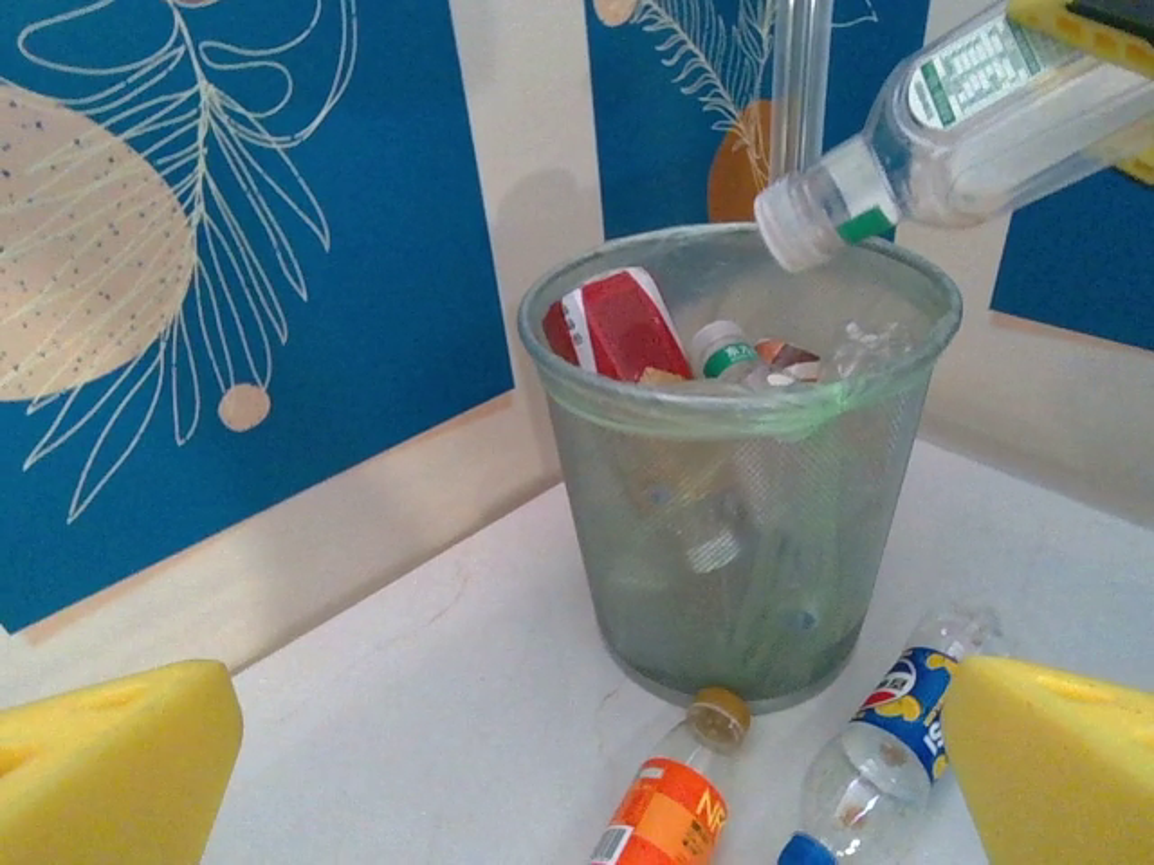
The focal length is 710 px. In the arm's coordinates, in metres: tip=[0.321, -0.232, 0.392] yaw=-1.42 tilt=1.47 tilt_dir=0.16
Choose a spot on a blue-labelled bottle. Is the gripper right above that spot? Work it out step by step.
Blue-labelled bottle: pixel (871, 779)
Spot straight below the gripper: below the picture
Gap right in the picture ≈ 0.133 m
Gap up in the picture ≈ 0.185 m
Picture right, in the arm's axes = (cos(yaw), sin(yaw)) = (cos(-1.42), sin(-1.42)) = (0.150, -0.989)
Picture up, in the arm's axes = (-sin(yaw), cos(yaw)) = (0.989, 0.150)
Move = gap right · picture right + gap up · picture up = 0.133 · (0.150, -0.989) + 0.185 · (0.989, 0.150) = (0.203, -0.104) m
Target = tip + move = (0.321, -0.232) + (0.203, -0.104) = (0.524, -0.336) m
Distance to move = √(0.203² + (-0.104)²) = 0.228 m
Lined up (within 0.02 m)? 0.228 ≥ 0.02, so no
